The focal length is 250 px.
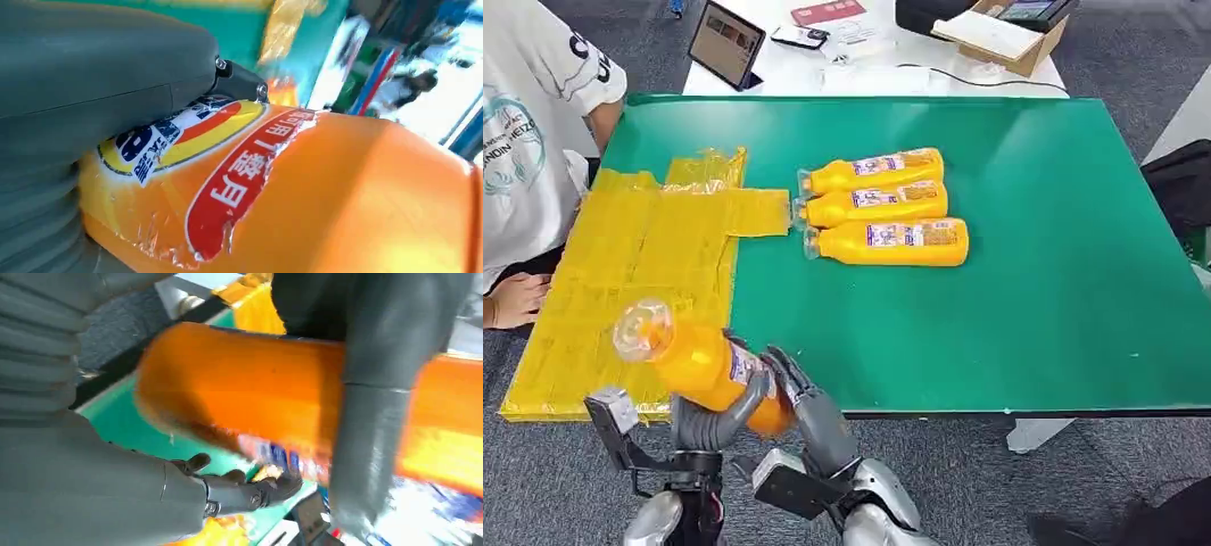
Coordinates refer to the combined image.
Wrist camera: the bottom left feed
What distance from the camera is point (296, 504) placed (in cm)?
93.3

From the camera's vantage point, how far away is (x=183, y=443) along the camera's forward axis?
31.6cm

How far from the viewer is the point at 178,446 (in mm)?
313
